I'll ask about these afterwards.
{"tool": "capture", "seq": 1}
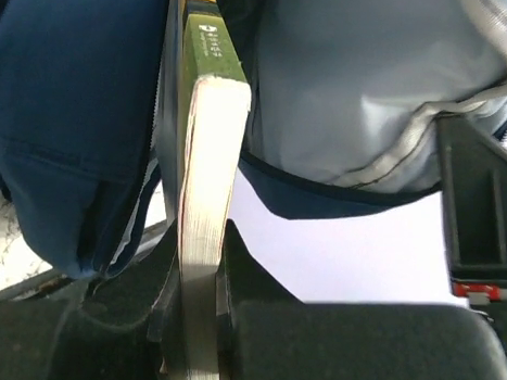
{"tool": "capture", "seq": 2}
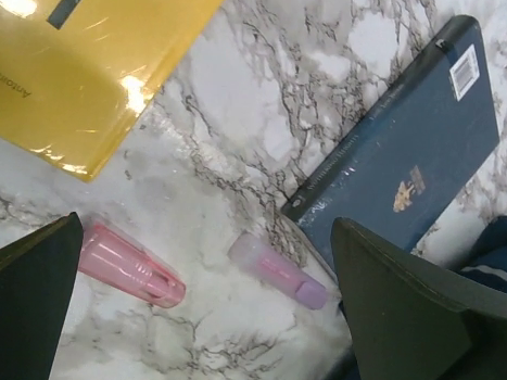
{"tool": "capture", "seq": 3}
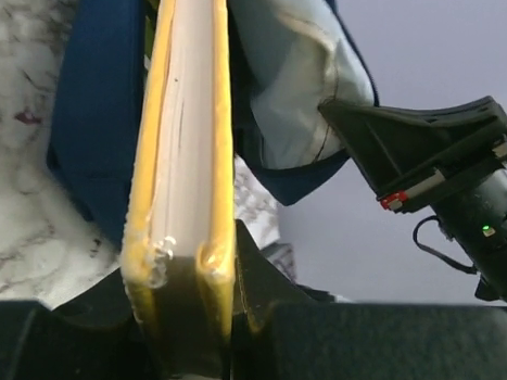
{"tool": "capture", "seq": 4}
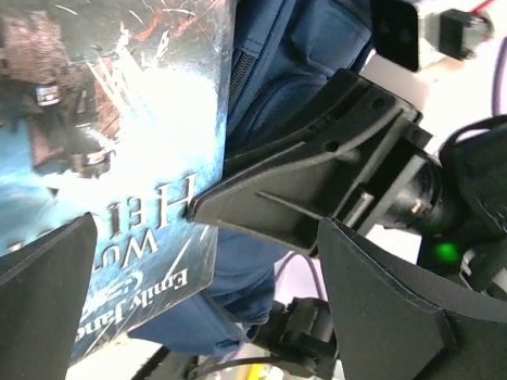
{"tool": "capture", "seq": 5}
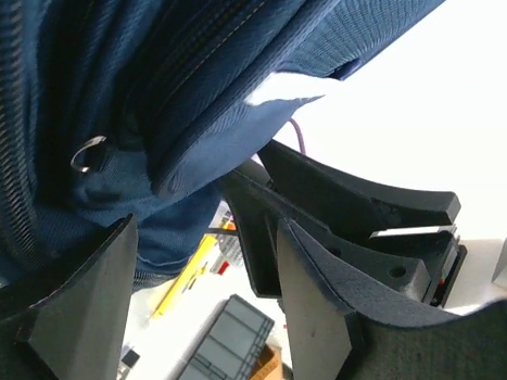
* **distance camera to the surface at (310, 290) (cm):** 9.3
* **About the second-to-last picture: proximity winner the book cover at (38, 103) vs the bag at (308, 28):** book cover
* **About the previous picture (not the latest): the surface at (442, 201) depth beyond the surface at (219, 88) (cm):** 9.9
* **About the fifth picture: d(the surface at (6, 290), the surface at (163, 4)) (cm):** 7.0
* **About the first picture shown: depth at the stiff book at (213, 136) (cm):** 8.2
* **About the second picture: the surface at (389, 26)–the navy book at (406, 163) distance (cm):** 10.8
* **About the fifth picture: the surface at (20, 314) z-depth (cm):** 6.6
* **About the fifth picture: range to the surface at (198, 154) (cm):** 13.3
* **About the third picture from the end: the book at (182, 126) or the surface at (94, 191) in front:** book at (182, 126)
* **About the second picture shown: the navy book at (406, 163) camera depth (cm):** 35.2
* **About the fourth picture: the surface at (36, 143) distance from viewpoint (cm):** 13.6
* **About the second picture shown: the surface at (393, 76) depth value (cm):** 33.6
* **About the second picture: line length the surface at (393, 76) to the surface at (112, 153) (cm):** 23.1
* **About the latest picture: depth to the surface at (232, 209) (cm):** 25.8
